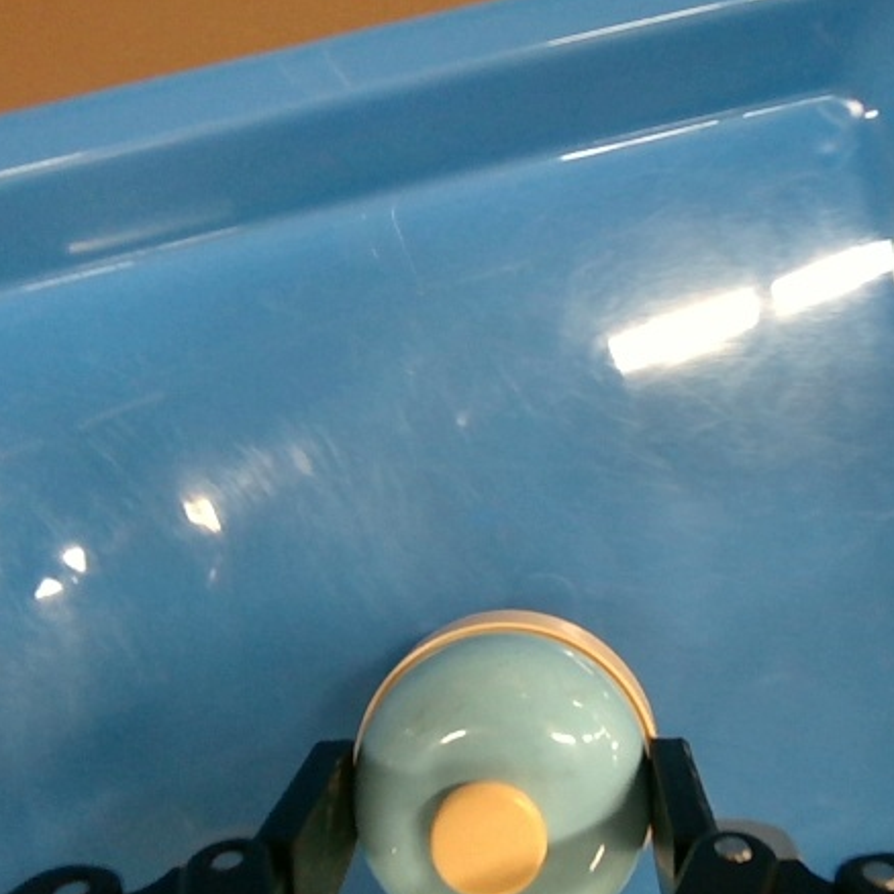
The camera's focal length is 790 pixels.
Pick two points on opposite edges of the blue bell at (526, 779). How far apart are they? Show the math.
Actual span ≈ 5.3 cm
Edges: (358, 770), (645, 787)
Span in the image = √((645 − 358)² + (787 − 770)²) = 288 px
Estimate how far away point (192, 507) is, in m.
0.192
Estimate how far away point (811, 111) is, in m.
0.201
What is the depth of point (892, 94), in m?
0.195
